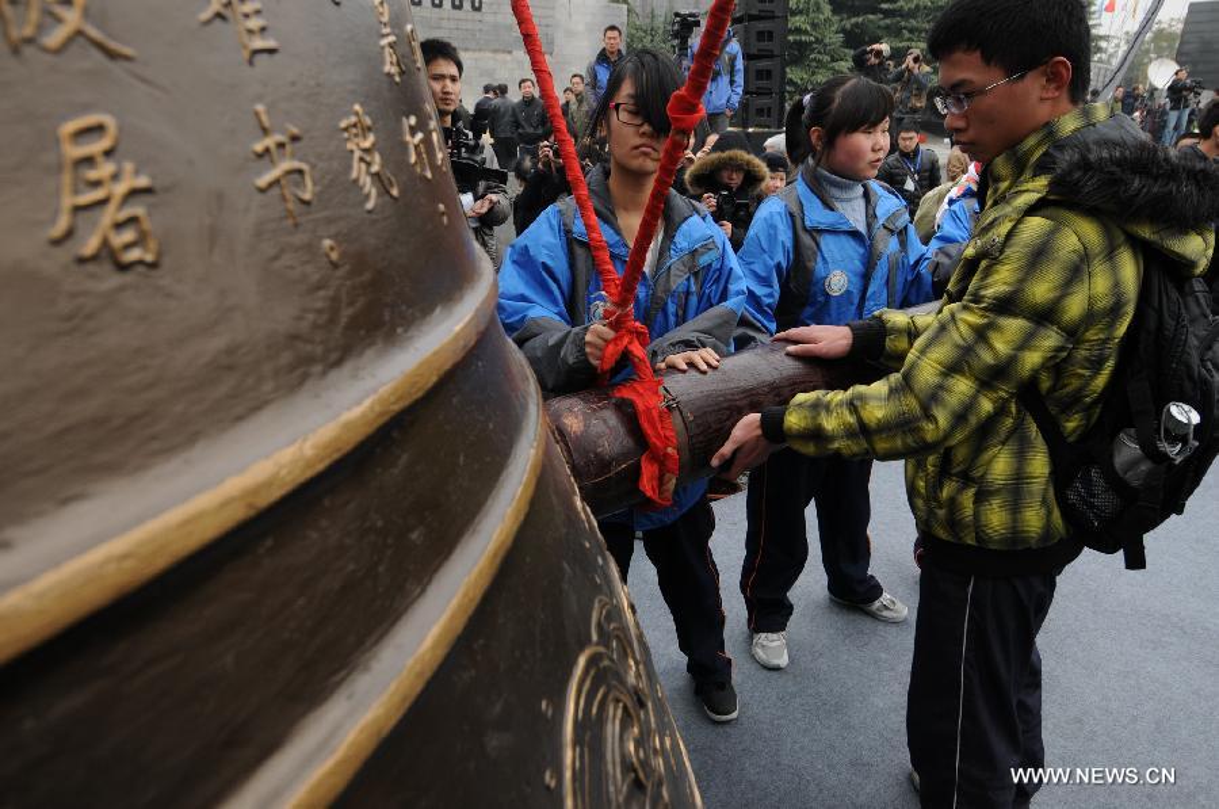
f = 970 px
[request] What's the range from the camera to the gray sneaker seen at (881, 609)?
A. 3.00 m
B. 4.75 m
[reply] A.
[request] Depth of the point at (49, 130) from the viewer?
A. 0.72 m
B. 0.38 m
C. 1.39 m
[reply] A.
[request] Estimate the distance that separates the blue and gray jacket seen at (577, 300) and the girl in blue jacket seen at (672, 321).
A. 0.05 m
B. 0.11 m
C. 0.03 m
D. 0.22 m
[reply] D.
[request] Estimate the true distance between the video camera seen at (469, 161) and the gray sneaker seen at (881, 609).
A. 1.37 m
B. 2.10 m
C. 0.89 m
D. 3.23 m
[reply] B.
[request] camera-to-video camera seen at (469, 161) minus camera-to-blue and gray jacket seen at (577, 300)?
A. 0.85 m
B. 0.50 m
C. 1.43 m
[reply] C.
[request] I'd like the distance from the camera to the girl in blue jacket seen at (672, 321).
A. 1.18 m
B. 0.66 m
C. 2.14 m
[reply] C.
